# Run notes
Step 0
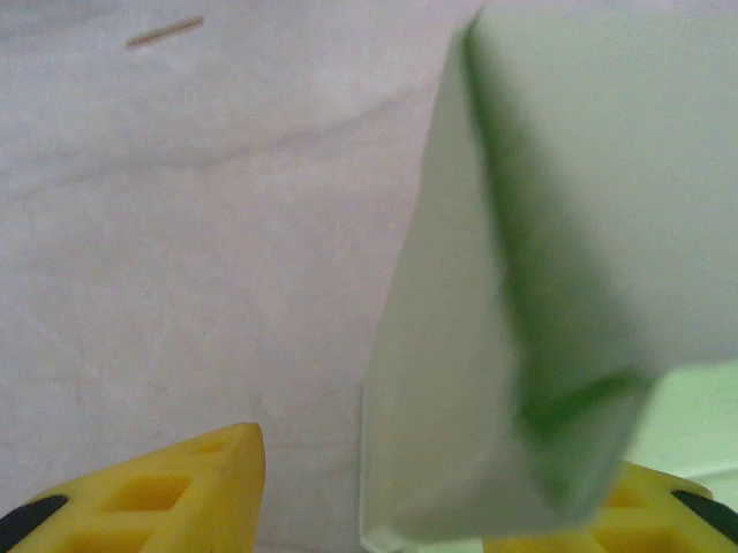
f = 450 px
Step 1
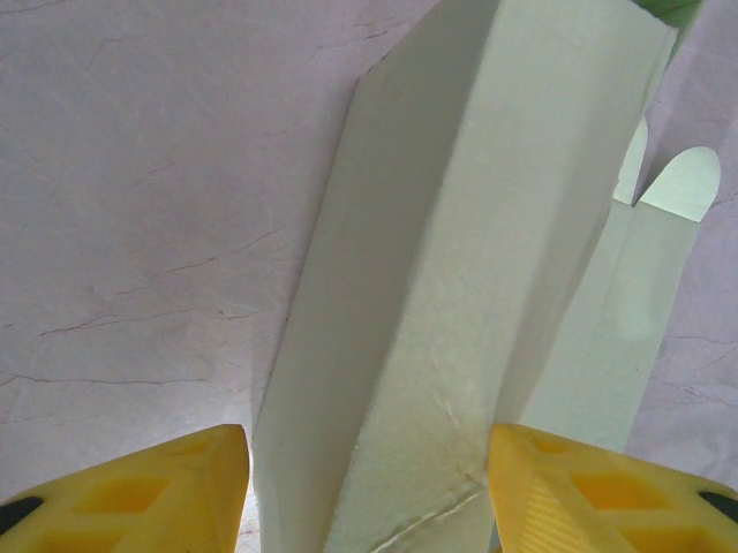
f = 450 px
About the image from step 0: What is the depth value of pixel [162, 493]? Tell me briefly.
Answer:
The depth is 7.2 cm.
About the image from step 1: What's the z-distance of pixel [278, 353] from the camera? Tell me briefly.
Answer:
Looks like 17.0 cm.
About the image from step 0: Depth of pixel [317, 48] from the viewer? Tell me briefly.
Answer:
21.6 cm or so.
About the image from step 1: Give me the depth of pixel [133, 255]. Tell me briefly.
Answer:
Approximately 15.3 cm.
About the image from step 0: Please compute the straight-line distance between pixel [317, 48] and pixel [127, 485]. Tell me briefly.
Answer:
Around 20.5 cm.
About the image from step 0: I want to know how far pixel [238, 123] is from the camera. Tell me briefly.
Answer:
I'd say 18.3 cm.
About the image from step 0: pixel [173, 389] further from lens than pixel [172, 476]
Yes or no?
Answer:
Yes.
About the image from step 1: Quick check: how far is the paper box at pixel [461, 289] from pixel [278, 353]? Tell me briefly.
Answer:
It comes to 10.5 cm.
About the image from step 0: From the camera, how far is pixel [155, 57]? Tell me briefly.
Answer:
20.4 cm from the camera.
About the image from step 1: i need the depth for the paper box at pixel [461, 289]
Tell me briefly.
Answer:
Maybe 8.1 cm.
